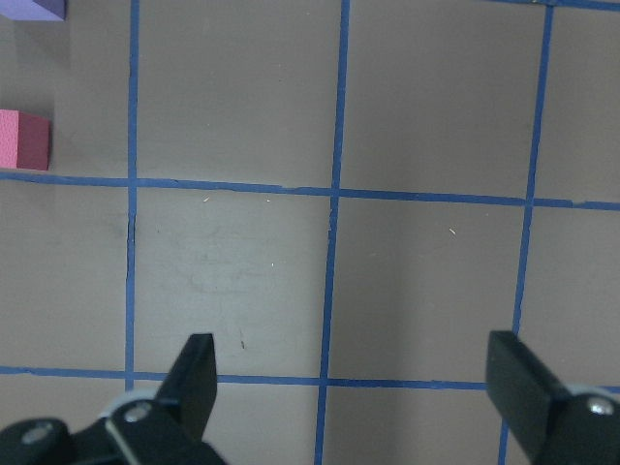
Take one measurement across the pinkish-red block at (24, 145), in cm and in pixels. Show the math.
Physical size ~ 6.0 cm
Endpoints: (24, 113), (24, 168)
Size in the image = 168 - 113 = 55 px
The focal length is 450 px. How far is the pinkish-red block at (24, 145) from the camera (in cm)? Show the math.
Depth = focal length * physical size / size in the image = 450 * 6.0 / 55 = 49.1 cm
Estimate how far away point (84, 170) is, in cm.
53.2
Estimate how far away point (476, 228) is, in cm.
55.8
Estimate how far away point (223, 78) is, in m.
0.527
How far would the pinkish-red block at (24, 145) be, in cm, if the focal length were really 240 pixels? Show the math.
Depth = focal length * physical size / size in the image = 240 * 6.0 / 55 = 26.2 cm
